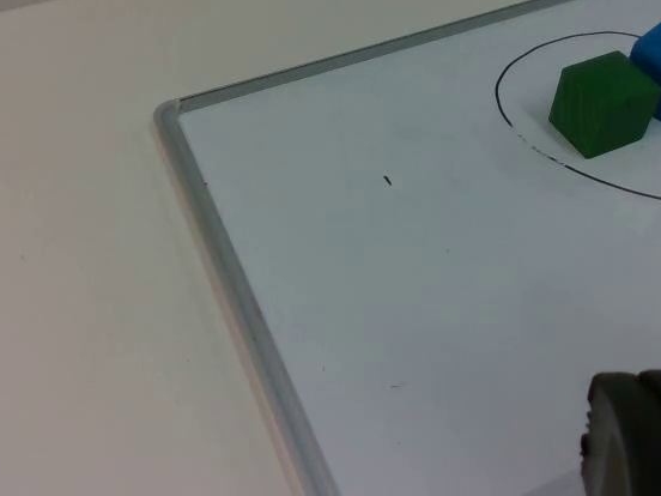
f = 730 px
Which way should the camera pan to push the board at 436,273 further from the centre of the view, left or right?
left
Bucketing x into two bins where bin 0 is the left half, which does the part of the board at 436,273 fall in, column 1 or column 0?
column 1
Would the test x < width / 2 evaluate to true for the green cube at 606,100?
no
